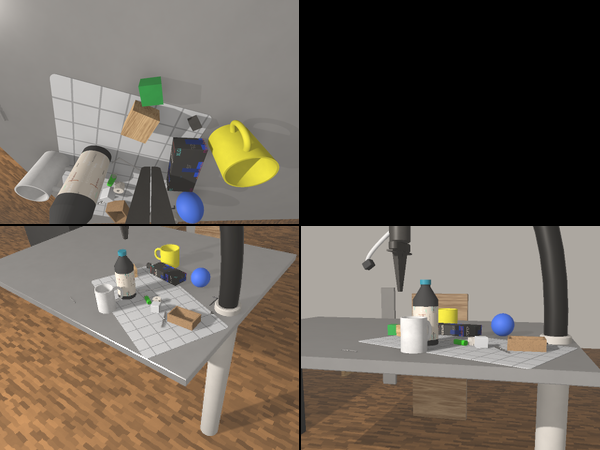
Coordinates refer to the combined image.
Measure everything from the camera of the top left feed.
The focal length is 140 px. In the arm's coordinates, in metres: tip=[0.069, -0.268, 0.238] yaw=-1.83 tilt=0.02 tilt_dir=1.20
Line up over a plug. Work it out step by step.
Plug: pixel (112, 179)
Spot straight below the gripper: (153, 98)
Gap right in the image: about -0.104 m
Gap up in the image: about -0.235 m
Image right, in the arm's axes = (cos(yaw), sin(yaw)) = (cos(-1.83), sin(-1.83)) = (-0.256, -0.967)
Image up, in the arm's axes = (-sin(yaw), cos(yaw)) = (0.967, -0.256)
Move = gap right * image right + gap up * image up = -0.104 * (-0.256, -0.967) + (-0.235) * (0.967, -0.256) = (-0.201, 0.161) m
Goal = tip + move = (0.069, -0.268) + (-0.201, 0.161) = (-0.132, -0.107) m
Distance to move = sqrt((-0.201)^2 + 0.161^2) = 0.258 m
Lined up already (within 0.02 m)? 0.258 >= 0.02, so no
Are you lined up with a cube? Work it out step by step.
Cube: pixel (151, 91)
Spot straight below the gripper: (153, 98)
Gap right in the image: about -0.004 m
Gap up in the image: about 0.029 m
Image right, in the arm's axes = (cos(yaw), sin(yaw)) = (cos(-1.83), sin(-1.83)) = (-0.256, -0.967)
Image up, in the arm's axes = (-sin(yaw), cos(yaw)) = (0.967, -0.256)
Move = gap right * image right + gap up * image up = -0.004 * (-0.256, -0.967) + 0.029 * (0.967, -0.256) = (0.029, -0.004) m
Goal = tip + move = (0.069, -0.268) + (0.029, -0.004) = (0.098, -0.272) m
Distance to move = sqrt(0.029^2 + (-0.004)^2) = 0.029 m
Lined up (within 0.02 m)? 0.029 >= 0.02, so no
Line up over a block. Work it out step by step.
Block: pixel (140, 122)
Spot straight below the gripper: (153, 98)
Gap right in the image: about -0.020 m
Gap up in the image: about -0.027 m
Image right, in the arm's axes = (cos(yaw), sin(yaw)) = (cos(-1.83), sin(-1.83)) = (-0.256, -0.967)
Image up, in the arm's axes = (-sin(yaw), cos(yaw)) = (0.967, -0.256)
Move = gap right * image right + gap up * image up = -0.020 * (-0.256, -0.967) + (-0.027) * (0.967, -0.256) = (-0.021, 0.026) m
Goal = tip + move = (0.069, -0.268) + (-0.021, 0.026) = (0.048, -0.242) m
Distance to move = sqrt((-0.021)^2 + 0.026^2) = 0.033 m
Lined up already (within 0.02 m)? 0.033 >= 0.02, so no
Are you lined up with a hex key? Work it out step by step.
Hex key: pixel (126, 162)
Spot straight below the gripper: (153, 98)
Gap right in the image: about -0.062 m
Gap up in the image: about -0.179 m
Image right, in the arm's axes = (cos(yaw), sin(yaw)) = (cos(-1.83), sin(-1.83)) = (-0.256, -0.967)
Image up, in the arm's axes = (-sin(yaw), cos(yaw)) = (0.967, -0.256)
Move = gap right * image right + gap up * image up = -0.062 * (-0.256, -0.967) + (-0.179) * (0.967, -0.256) = (-0.157, 0.106) m
Goal = tip + move = (0.069, -0.268) + (-0.157, 0.106) = (-0.088, -0.162) m
Distance to move = sqrt((-0.157)^2 + 0.106^2) = 0.189 m
Lined up (within 0.02 m)? 0.189 >= 0.02, so no
